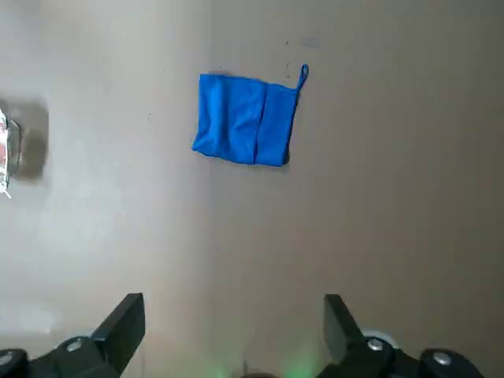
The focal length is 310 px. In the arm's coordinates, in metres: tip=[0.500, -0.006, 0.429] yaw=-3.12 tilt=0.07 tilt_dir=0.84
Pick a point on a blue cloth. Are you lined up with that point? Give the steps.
Blue cloth: pixel (246, 113)
Going straight down, the gripper lands at: (260, 181)
Error right in the image ≈ -0.025 m
Error up in the image ≈ 0.125 m
Image right, in the arm's axes = (cos(yaw), sin(yaw)) = (cos(-3.12), sin(-3.12)) = (-1.000, -0.022)
Image up, in the arm's axes = (-sin(yaw), cos(yaw)) = (0.022, -1.000)
Move = error right * image right + error up * image up = -0.025 * (-1.000, -0.022) + 0.125 * (0.022, -1.000) = (0.028, -0.124) m
Target = tip + move = (0.500, -0.006) + (0.028, -0.124) = (0.528, -0.130) m
Distance to move = sqrt(0.028^2 + (-0.124)^2) = 0.127 m
Lined up (within 0.02 m)? 0.127 >= 0.02, so no
